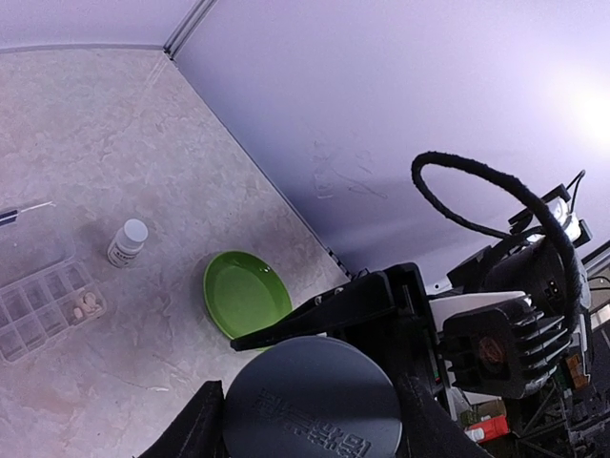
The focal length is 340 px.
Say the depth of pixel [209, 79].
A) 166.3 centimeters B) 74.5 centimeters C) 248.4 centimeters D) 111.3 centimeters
B
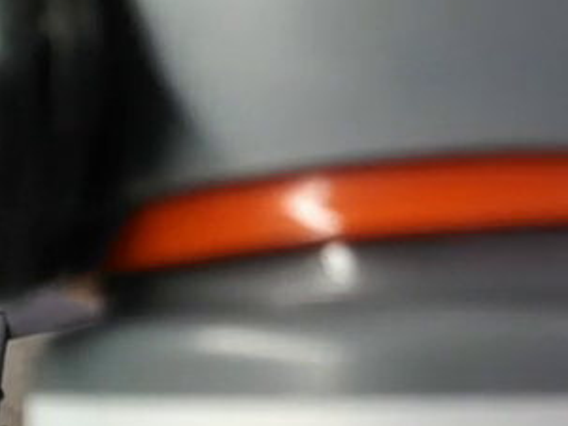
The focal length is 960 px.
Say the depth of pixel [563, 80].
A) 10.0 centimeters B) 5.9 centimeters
B
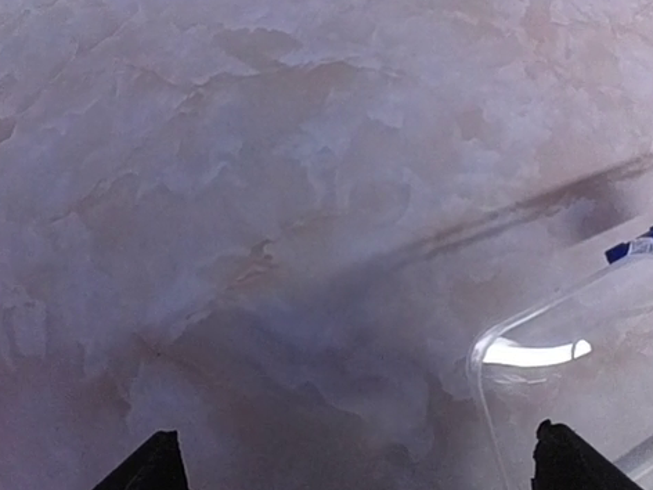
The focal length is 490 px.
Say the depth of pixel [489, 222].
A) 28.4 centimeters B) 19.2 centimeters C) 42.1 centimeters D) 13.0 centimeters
D
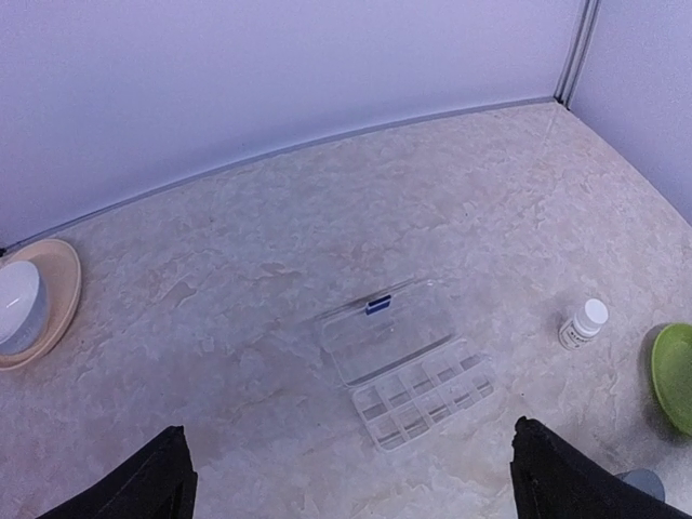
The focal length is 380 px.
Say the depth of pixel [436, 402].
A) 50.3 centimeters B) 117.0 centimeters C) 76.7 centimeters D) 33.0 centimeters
D
